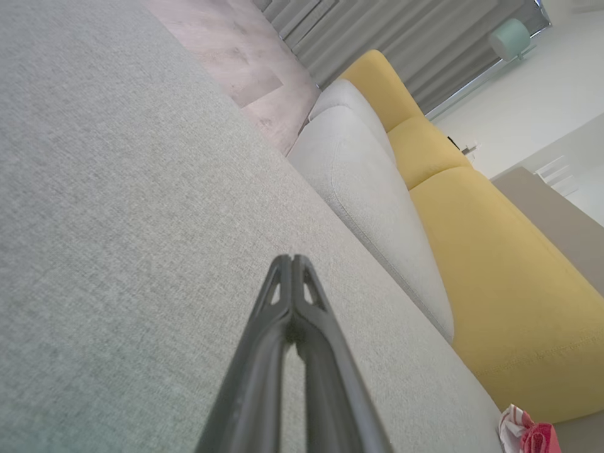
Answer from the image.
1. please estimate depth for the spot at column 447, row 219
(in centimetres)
~127.3 cm.
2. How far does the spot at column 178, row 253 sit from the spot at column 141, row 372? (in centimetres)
~6.3 cm.
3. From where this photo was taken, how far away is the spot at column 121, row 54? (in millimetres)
~228 mm.
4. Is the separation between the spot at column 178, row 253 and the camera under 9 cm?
Nope.
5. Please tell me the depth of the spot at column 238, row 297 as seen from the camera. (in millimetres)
~179 mm.
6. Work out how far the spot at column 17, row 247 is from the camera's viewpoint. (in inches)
~4.3 in.
